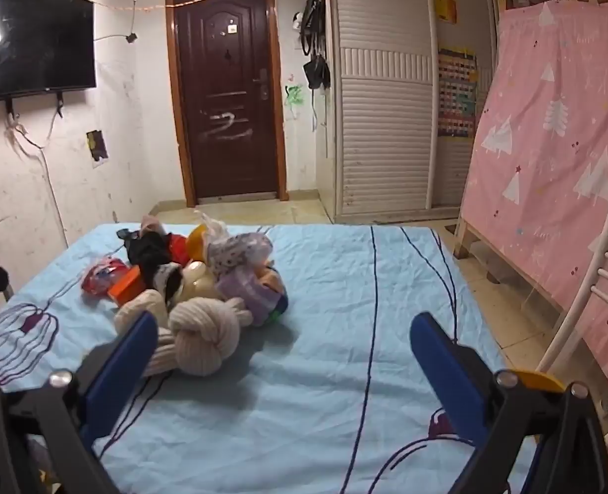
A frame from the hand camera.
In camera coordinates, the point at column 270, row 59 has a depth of 2.12 metres.
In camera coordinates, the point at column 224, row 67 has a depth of 2.12 metres.
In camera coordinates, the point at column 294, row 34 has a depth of 2.00 metres.
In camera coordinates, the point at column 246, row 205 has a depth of 2.57 metres.
